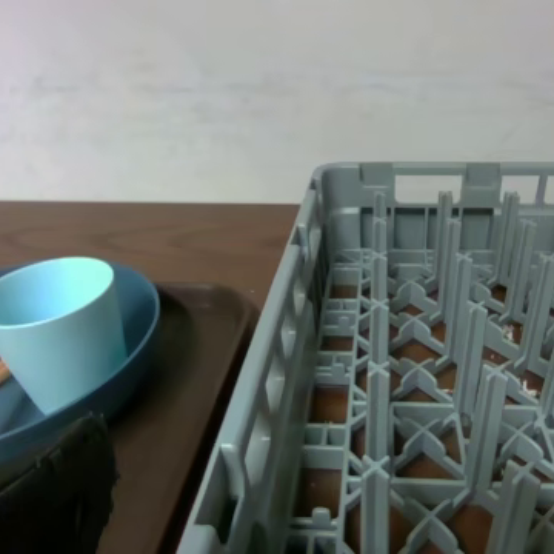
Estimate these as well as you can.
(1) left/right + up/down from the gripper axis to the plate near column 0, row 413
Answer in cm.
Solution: Move 22.8 centimeters left and 14.4 centimeters down.
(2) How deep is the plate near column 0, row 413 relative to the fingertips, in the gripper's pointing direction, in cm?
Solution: Roughly 18.2 centimeters ahead of the tips.
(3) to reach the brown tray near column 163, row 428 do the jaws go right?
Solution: Nope.
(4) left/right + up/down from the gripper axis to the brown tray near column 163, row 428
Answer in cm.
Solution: You'd move 12.0 centimeters left and 15.1 centimeters down.
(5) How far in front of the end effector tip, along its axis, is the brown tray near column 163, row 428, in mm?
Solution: Roughly 177 millimeters.
